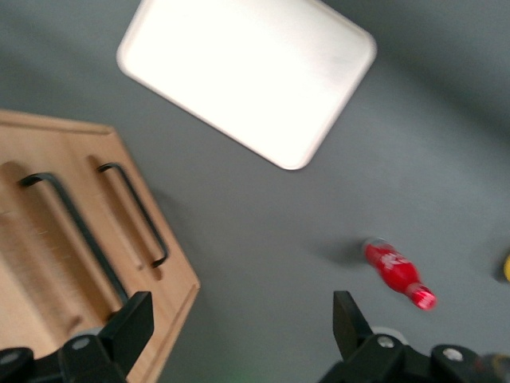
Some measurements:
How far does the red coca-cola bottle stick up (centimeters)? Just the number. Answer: 18.9
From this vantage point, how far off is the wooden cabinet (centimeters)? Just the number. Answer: 28.1
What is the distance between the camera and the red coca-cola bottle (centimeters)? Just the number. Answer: 46.6
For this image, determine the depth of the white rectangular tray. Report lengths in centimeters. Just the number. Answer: 54.2
